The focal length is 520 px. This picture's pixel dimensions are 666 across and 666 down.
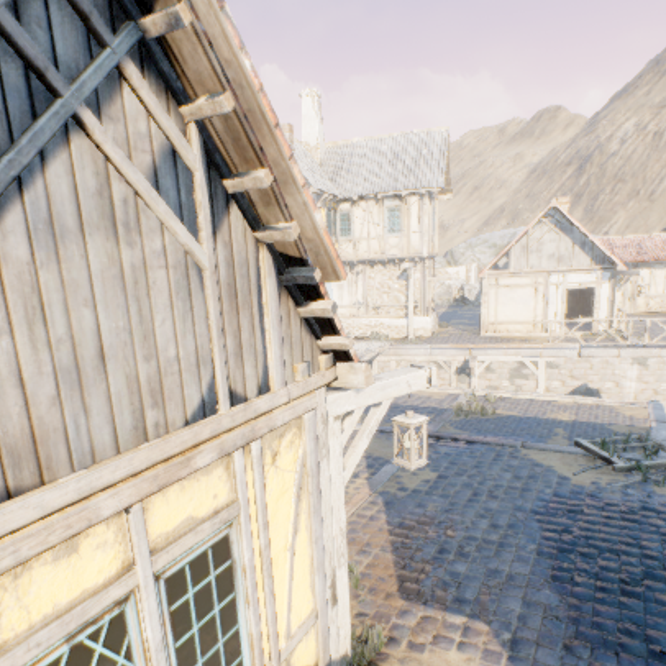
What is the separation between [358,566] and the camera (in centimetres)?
661

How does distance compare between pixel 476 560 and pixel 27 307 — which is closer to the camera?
pixel 27 307

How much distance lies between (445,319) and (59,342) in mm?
33443

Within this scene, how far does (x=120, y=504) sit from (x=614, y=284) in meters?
26.1

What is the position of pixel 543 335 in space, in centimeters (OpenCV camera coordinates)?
(1007, 27, 2563)

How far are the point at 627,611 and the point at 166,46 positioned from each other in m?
6.80

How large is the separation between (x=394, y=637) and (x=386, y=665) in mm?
426

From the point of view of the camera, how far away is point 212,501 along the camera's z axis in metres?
3.13

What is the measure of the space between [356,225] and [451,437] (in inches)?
687

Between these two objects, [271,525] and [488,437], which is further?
[488,437]

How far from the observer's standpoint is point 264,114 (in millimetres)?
2970

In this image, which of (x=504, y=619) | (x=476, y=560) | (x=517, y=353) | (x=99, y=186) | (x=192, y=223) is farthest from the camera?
(x=517, y=353)

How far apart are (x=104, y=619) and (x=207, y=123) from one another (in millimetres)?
2681

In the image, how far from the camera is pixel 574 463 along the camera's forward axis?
32.7 ft

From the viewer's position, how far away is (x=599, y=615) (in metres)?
5.59

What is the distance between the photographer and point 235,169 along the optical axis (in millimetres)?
3275

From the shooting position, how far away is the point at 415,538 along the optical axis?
741 centimetres

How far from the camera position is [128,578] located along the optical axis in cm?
251

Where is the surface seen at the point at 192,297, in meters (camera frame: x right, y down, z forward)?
(-0.81, -0.19, 3.04)

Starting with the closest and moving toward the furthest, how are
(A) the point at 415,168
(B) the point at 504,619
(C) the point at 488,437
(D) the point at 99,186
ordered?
(D) the point at 99,186, (B) the point at 504,619, (C) the point at 488,437, (A) the point at 415,168

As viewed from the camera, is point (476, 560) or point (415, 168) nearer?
point (476, 560)

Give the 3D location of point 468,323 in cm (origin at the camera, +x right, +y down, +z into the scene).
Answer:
(796, -35, 3159)

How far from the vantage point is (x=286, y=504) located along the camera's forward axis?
12.7ft
